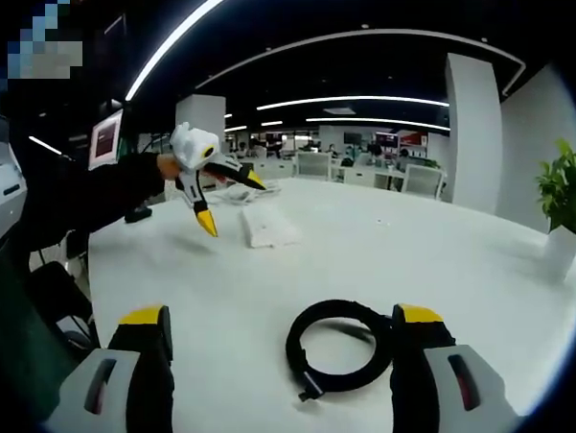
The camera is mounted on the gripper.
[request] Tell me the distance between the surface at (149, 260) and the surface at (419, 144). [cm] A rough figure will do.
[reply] 603 centimeters.
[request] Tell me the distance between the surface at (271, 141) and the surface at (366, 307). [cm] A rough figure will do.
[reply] 587 centimeters.
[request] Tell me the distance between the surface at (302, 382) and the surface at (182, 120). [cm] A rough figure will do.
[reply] 569 centimeters.
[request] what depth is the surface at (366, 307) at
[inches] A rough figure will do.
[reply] 7 inches.
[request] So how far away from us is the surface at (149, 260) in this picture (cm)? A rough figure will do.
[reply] 29 centimeters.
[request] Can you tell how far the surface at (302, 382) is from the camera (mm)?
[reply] 123 millimeters.
